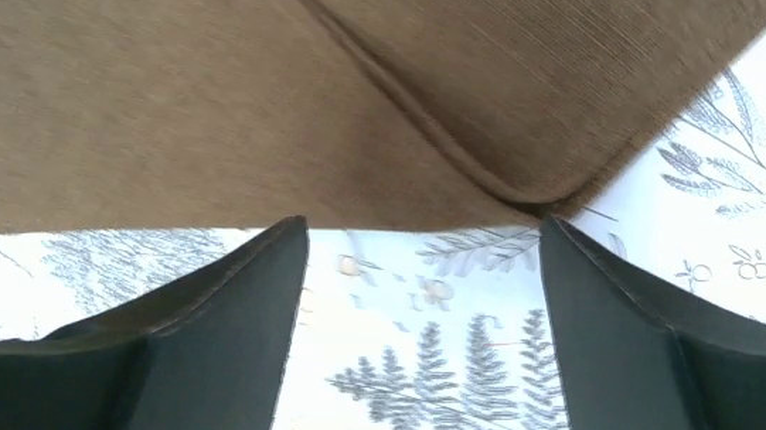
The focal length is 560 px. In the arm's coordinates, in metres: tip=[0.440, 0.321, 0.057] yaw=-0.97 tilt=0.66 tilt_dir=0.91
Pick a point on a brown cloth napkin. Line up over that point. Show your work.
Brown cloth napkin: pixel (380, 20)
Where the gripper would land: (445, 195)
Offset right in the image ≈ -0.020 m
Offset up in the image ≈ 0.055 m
Image right, in the arm's axes = (cos(yaw), sin(yaw)) = (cos(-0.97), sin(-0.97)) = (0.565, -0.825)
Image up, in the arm's axes = (-sin(yaw), cos(yaw)) = (0.825, 0.565)
Move = offset right × image right + offset up × image up = -0.020 × (0.565, -0.825) + 0.055 × (0.825, 0.565) = (0.034, 0.048) m
Goal = tip + move = (0.440, 0.321) + (0.034, 0.048) = (0.474, 0.369) m
Length of the move = √(0.034² + 0.048²) = 0.059 m
Lined up to begin with (within 0.02 m)? 0.059 ≥ 0.02, so no
